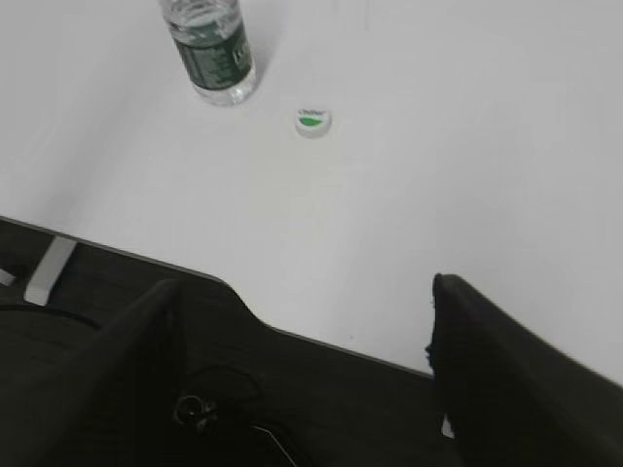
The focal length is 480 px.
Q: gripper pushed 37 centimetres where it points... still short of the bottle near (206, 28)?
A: No.
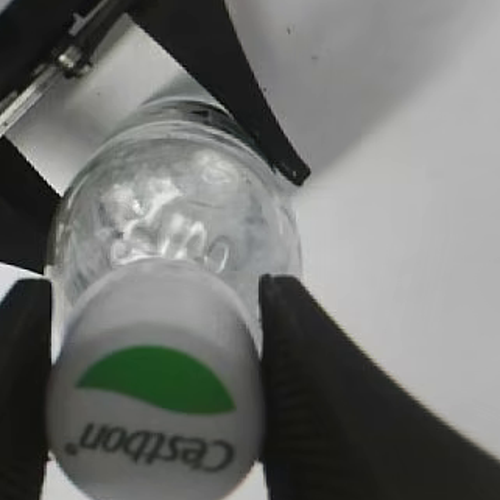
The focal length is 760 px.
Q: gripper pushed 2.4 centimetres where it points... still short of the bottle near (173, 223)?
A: Yes.
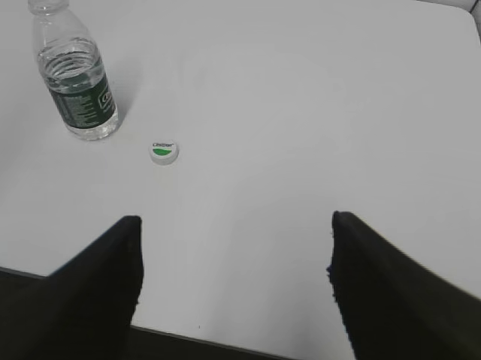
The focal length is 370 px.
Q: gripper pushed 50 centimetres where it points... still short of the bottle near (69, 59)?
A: No.
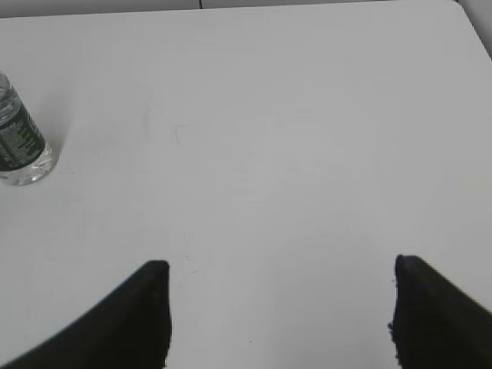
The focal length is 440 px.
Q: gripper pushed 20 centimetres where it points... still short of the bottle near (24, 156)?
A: Yes.
